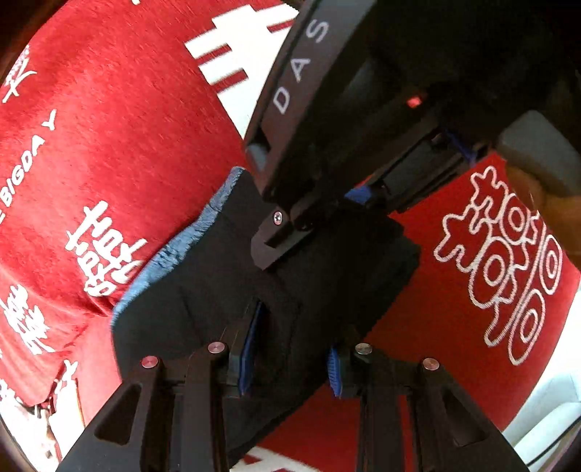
> In this image, is the spot at (x=231, y=349) over 4.5cm away from the camera?
(1) Yes (2) No
(1) Yes
> Which is closer to the camera if you compare the spot at (x=190, y=283) and the spot at (x=313, y=355)?
(1) the spot at (x=190, y=283) (2) the spot at (x=313, y=355)
(2) the spot at (x=313, y=355)
> From the camera, how far is the spot at (x=139, y=86)?
(1) 10cm (2) 18cm
(2) 18cm
> Compute the depth of the spot at (x=439, y=326) in camera coordinates.
(1) 8cm (2) 15cm
(2) 15cm
